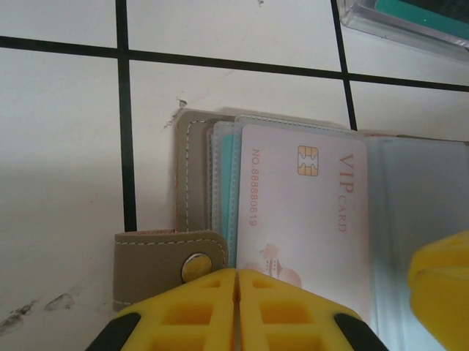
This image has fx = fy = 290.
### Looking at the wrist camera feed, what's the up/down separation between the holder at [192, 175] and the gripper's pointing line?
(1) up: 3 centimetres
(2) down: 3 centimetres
(1)

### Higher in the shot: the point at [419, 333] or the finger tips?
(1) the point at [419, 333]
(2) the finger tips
(2)

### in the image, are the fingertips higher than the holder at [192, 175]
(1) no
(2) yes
(1)

